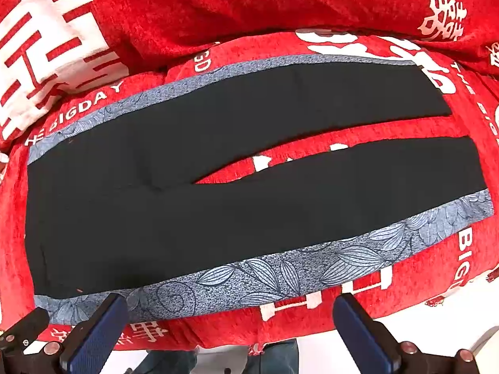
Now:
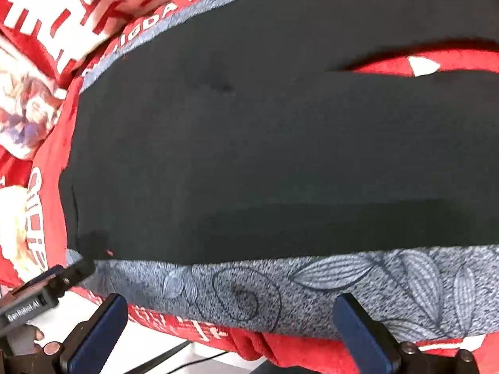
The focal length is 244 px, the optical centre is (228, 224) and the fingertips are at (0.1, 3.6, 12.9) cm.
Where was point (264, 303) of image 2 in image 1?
[186, 299]
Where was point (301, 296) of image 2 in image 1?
[204, 290]
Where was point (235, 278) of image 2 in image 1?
[168, 288]
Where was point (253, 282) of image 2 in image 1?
[178, 288]
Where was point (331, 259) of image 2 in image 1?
[214, 269]
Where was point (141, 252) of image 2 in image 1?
[104, 286]
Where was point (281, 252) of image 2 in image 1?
[189, 270]
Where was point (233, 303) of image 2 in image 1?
[169, 303]
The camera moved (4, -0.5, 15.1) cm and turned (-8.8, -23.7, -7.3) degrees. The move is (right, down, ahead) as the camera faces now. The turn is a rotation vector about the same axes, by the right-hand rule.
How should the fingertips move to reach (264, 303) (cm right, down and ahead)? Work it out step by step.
In image 1: (186, 299)
Lens distortion: small
Without the rotation = (186, 299) rotated by (8.8, 23.7, 7.3) degrees = (281, 260)
Parallax in y = 260 - 303 = -43 px
Pixels from centre = 260 - 224 = 36 px
Depth = (focal length * move down - pixels from centre * move ahead) / parallax = (244 * (-0.5) - 36 * 15.1) / (-43) = (-122 - 543.6) / (-43) = -665.6 / (-43) = 15.5 cm
Right of the camera: about 2.4 cm
Down from the camera: about 5.3 cm
From the fingertips = (right, down, depth) - fingertips = (2.4, 5.3, 15.5) - (0.1, 3.6, 12.9) = (2.3, 1.7, 2.6) cm
Between the fingers? no
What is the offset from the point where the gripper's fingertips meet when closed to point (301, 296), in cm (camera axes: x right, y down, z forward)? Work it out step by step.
In image 1: (204, 290)
Lens distortion: small
Without the rotation = (204, 290) rotated by (8.8, 23.7, 7.3) degrees = (301, 255)
Parallax in y = 255 - 296 = -41 px
Pixels from centre = 255 - 224 = 31 px
Depth = (focal length * move down - pixels from centre * move ahead) / parallax = (244 * (-0.5) - 31 * 15.1) / (-41) = (-122 - 468.1) / (-41) = -590.1 / (-41) = 14.4 cm
Right of the camera: about 4.6 cm
Down from the camera: about 4.6 cm
From the fingertips = (right, down, depth) - fingertips = (4.6, 4.6, 14.4) - (0.1, 3.6, 12.9) = (4.5, 1.0, 1.5) cm
Between the fingers? maybe
